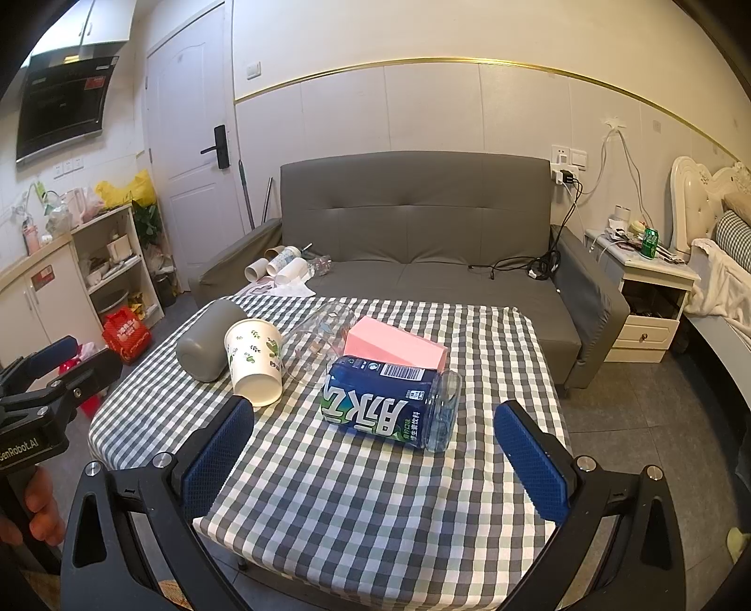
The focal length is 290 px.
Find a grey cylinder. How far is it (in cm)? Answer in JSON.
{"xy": [199, 348], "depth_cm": 29.5}
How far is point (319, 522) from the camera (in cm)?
17.9
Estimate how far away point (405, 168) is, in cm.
102.3
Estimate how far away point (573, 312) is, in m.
0.74
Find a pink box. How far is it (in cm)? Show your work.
Location: (371, 338)
Edges: (348, 333), (446, 355)
Size in pixels = √((446 - 348)² + (355 - 333)²) = 100 px
Real size ≈ 10.0 cm
Depth = focal length · real size / size in pixels = 290 · 10.0 / 100 = 29.0 cm
